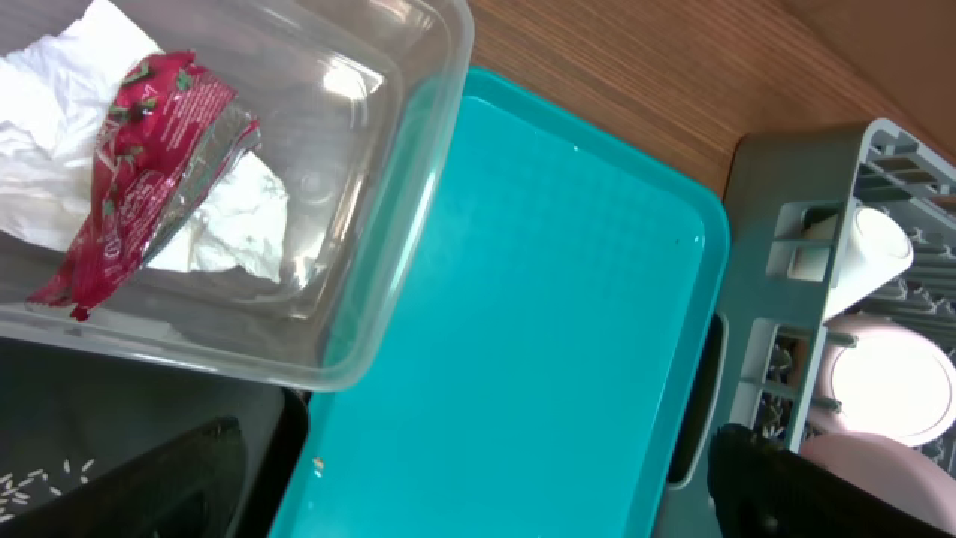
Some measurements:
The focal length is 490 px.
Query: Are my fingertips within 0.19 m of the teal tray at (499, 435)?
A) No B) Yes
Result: A
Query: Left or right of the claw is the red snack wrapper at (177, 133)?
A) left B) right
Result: A
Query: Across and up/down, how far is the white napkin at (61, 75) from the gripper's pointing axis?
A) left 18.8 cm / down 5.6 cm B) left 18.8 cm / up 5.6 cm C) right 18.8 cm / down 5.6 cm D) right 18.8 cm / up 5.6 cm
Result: B
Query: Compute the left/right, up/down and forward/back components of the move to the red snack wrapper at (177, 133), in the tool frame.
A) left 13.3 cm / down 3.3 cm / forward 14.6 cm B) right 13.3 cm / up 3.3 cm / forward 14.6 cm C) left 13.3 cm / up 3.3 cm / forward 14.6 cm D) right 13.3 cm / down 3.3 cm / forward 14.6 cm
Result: C
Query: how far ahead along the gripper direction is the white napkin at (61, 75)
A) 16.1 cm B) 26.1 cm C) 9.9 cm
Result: A
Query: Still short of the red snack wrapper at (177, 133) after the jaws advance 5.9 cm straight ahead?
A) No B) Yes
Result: B
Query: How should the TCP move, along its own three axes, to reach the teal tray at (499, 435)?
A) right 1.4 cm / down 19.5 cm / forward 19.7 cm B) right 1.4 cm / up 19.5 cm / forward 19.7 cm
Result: A
